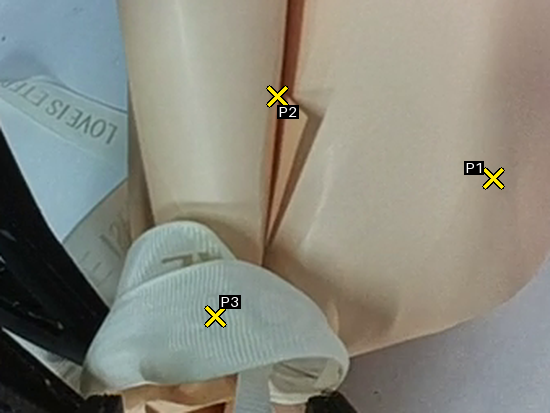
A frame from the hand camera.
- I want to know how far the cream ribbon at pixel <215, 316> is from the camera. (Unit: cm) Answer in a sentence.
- It's about 10.0 cm away.
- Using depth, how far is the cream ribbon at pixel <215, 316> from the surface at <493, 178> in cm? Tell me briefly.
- approx 6.3 cm
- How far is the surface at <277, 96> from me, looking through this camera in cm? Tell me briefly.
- Depth: 11.5 cm.
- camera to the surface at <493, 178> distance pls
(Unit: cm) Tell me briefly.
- 11.2 cm or so.
